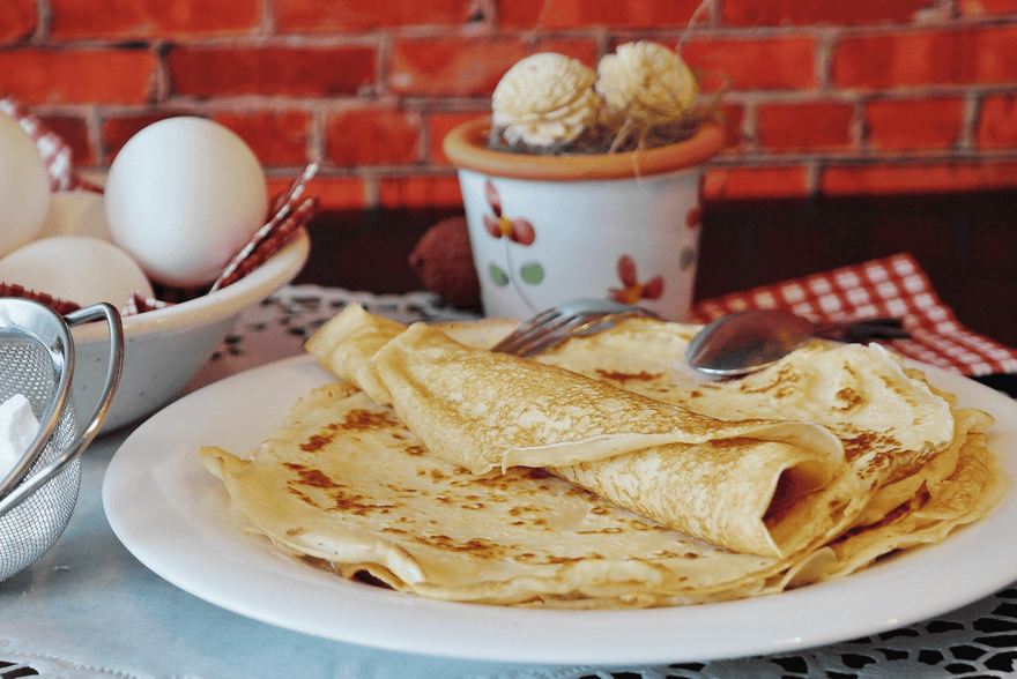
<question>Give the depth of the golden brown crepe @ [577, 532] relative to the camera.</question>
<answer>38.7 cm.</answer>
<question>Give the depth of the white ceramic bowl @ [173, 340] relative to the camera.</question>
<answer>45.3 cm.</answer>
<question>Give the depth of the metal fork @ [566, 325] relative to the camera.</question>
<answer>49.7 cm.</answer>
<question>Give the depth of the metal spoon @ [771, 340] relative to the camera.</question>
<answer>47.8 cm.</answer>
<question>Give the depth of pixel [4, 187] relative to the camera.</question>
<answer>47.1 cm.</answer>
